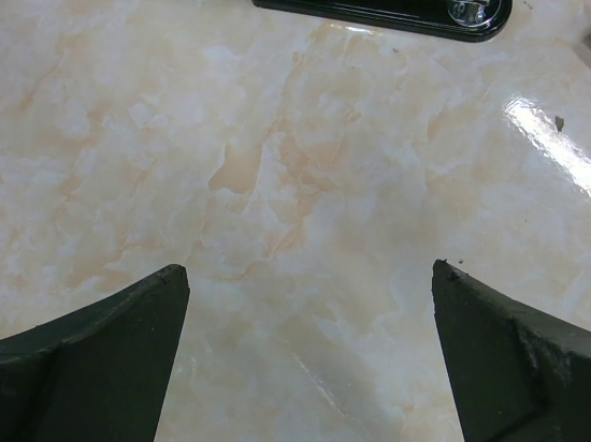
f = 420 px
Seen from the wrist camera, the stapler is offset from the fingertips by 8.0 centimeters to the right.
The approach depth from the fingertips to the stapler is about 15.5 centimeters.
